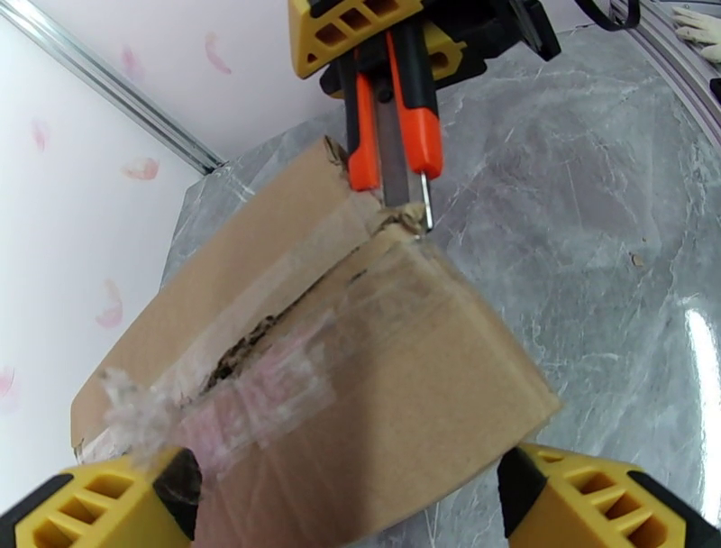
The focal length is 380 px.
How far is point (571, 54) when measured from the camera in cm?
29.7

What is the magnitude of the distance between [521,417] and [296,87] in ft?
1.836

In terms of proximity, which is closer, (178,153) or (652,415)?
(652,415)

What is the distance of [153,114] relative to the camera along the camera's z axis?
0.517 metres

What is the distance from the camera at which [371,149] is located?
11.4 centimetres

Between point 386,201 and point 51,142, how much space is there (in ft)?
1.774

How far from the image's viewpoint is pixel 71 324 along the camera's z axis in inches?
14.82

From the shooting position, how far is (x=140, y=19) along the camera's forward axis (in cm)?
37.3

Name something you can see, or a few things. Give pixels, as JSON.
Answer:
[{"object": "tape", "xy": [303, 368]}]

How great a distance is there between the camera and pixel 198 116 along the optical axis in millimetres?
551

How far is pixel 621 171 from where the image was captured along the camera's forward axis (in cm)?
23.0

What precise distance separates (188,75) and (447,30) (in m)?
0.515

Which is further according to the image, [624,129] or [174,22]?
[174,22]

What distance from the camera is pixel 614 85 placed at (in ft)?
0.842

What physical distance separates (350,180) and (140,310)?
47.5 cm

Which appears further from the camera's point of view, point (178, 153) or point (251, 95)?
point (178, 153)

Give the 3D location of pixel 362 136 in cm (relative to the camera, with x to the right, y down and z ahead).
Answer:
(0.3, -4.6, 11.5)

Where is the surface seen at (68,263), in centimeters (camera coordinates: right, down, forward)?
(-37.2, -2.4, 38.7)
